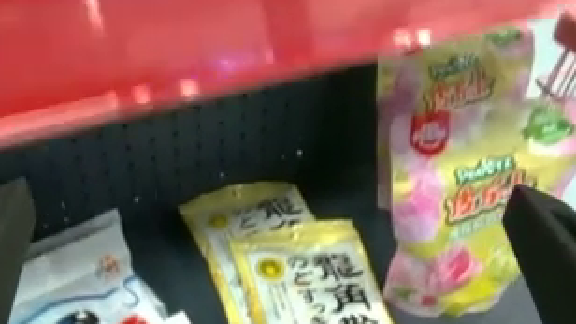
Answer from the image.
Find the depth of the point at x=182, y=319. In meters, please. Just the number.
0.522
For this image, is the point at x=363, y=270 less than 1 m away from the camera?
Yes
